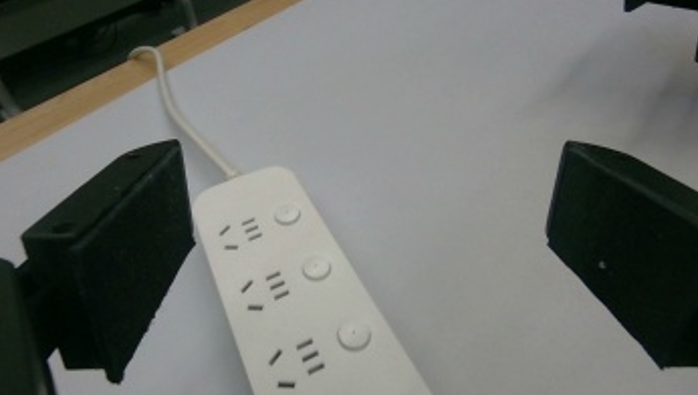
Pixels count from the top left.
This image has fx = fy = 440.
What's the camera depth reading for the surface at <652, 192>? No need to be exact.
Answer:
8 cm.
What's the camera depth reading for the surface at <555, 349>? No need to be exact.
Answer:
23 cm.
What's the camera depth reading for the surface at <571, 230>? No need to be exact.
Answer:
9 cm.
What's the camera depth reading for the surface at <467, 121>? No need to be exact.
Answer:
36 cm.
